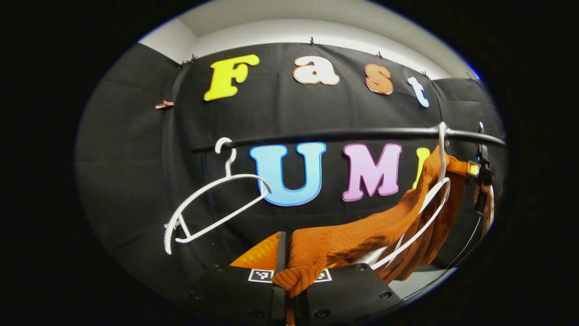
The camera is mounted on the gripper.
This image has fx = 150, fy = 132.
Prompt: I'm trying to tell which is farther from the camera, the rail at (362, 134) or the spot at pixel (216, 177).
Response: the spot at pixel (216, 177)

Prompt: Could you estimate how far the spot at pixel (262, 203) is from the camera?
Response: 63cm

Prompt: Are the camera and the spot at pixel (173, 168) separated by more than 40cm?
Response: yes

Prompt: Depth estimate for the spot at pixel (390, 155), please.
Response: 60cm

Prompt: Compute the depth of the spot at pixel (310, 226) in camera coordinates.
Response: 65cm

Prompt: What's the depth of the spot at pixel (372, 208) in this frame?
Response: 64cm

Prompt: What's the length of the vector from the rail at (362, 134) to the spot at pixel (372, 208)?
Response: 66cm

